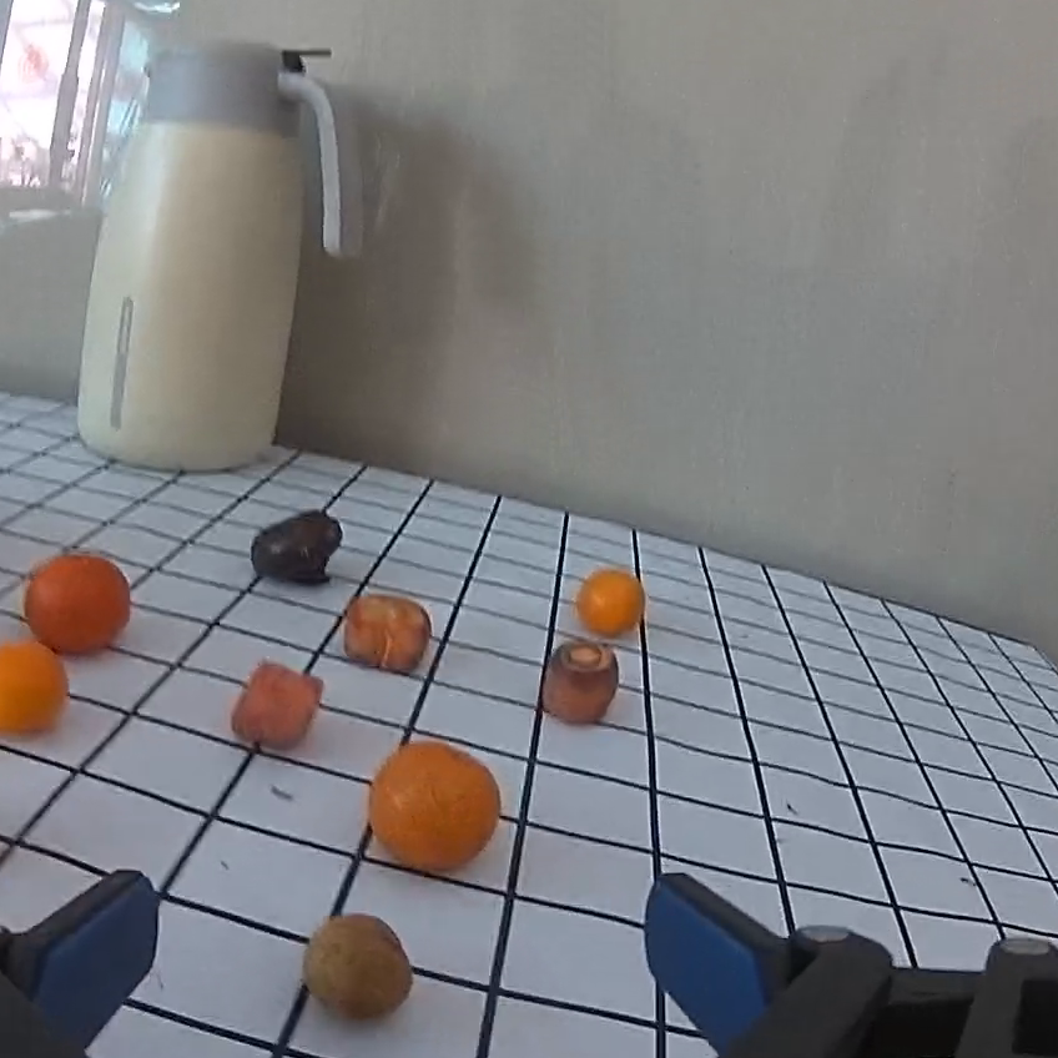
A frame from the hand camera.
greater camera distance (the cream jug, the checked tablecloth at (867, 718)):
The cream jug.
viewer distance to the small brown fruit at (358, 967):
20.9cm.
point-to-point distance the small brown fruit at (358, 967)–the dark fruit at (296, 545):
25.4cm.
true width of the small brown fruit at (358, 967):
2.7cm.
